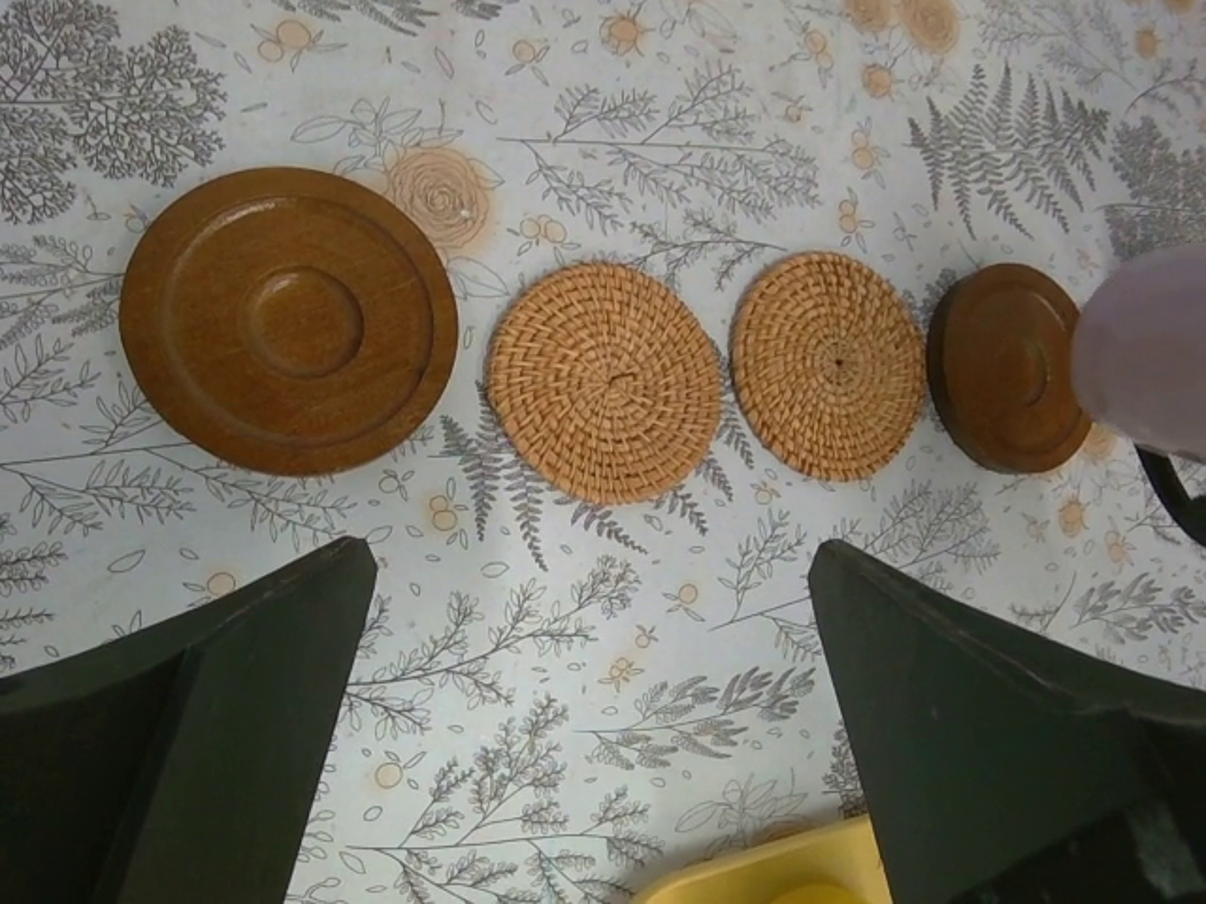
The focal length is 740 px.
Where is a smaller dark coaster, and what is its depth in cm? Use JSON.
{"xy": [1009, 368], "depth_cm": 37.5}
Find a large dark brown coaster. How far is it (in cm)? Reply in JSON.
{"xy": [283, 321], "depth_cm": 25.5}
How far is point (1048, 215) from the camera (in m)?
0.403
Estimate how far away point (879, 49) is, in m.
0.370
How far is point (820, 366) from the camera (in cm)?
33.6
